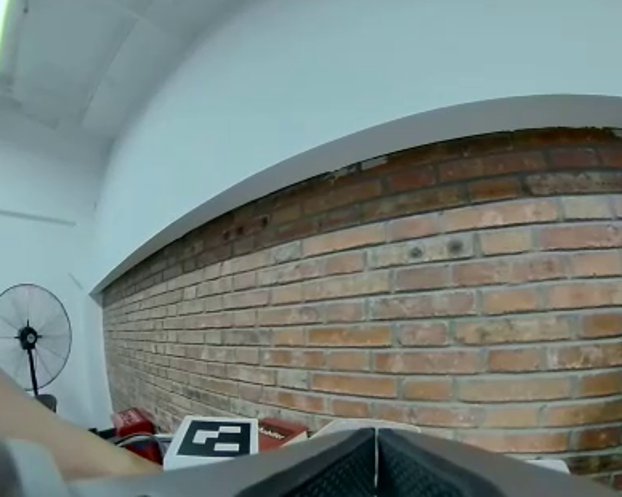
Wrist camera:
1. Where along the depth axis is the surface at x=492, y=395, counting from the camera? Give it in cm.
30.6 centimetres.
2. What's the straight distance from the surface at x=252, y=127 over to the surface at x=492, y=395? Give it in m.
0.841 metres.
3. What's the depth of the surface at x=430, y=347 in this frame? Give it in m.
0.406 metres.
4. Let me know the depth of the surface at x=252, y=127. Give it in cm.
65.8 centimetres.
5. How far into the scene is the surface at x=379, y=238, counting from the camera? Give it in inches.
20.7 inches.
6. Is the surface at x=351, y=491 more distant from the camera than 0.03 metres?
Yes.
